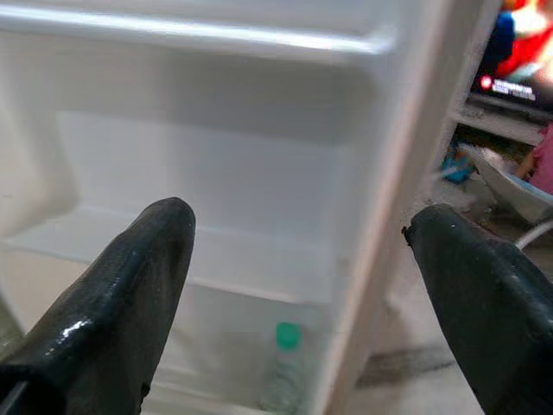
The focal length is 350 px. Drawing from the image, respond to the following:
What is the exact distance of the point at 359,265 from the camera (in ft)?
0.831

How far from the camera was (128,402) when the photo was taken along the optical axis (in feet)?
0.215

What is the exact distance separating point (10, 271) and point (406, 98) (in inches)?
15.85

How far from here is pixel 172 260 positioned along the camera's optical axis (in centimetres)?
8.3

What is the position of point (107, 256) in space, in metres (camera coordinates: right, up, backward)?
(-0.033, -0.010, -0.068)

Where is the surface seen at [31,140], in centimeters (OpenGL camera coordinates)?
(-23.4, 5.9, -33.2)

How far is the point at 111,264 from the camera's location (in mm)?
65

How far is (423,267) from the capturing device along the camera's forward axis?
0.098 metres

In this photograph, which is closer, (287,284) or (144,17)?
(144,17)

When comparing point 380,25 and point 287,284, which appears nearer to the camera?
point 380,25

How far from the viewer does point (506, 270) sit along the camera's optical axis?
6.7 centimetres

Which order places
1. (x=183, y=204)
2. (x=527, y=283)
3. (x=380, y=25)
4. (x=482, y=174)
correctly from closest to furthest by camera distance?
(x=527, y=283)
(x=183, y=204)
(x=380, y=25)
(x=482, y=174)

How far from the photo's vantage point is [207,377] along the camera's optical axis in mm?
501

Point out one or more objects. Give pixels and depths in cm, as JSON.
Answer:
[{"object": "green-capped bottle", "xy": [283, 371], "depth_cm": 44.4}]

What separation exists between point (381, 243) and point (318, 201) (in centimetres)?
8.9

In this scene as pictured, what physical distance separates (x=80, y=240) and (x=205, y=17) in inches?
10.24

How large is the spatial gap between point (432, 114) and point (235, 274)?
220mm

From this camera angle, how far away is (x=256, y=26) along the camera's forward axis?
0.189 m
